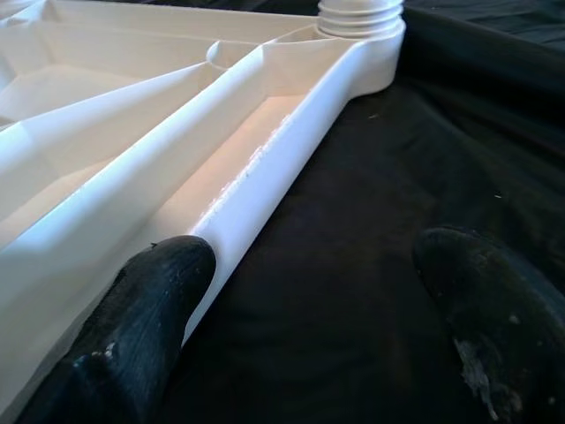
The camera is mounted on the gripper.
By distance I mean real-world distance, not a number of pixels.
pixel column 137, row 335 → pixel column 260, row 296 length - 61 mm.
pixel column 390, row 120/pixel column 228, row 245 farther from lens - Pixel column 390, row 120.
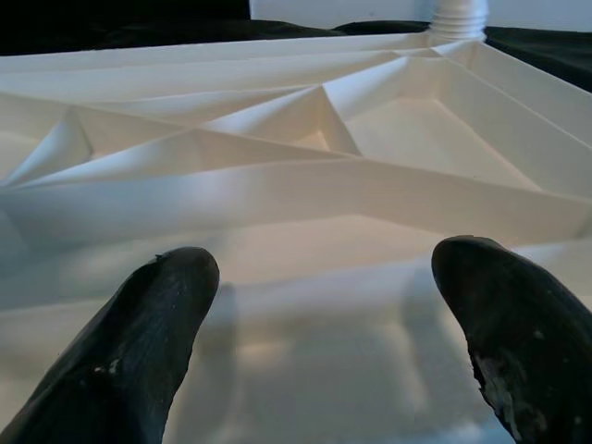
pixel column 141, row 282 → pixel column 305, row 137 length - 170 mm.
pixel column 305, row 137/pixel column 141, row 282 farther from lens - Pixel column 305, row 137.
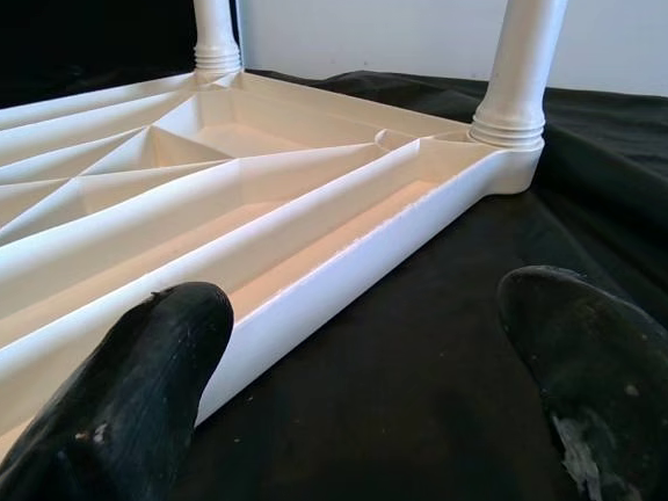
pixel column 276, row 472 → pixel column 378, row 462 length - 33 mm.
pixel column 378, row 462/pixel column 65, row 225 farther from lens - Pixel column 65, row 225.
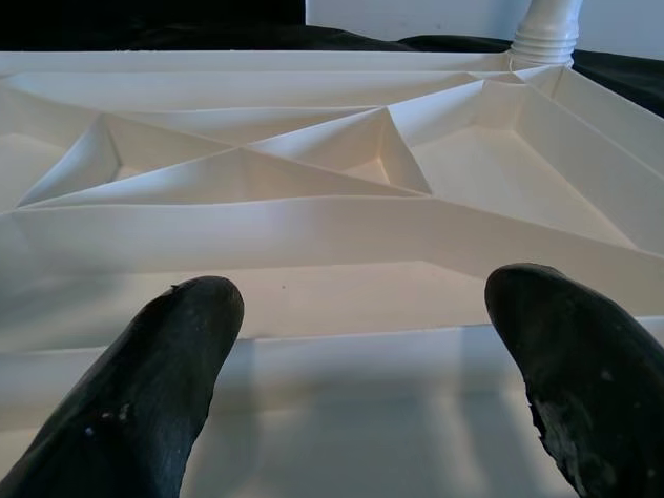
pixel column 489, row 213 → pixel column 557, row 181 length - 112 mm.
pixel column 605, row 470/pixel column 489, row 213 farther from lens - Pixel column 489, row 213.
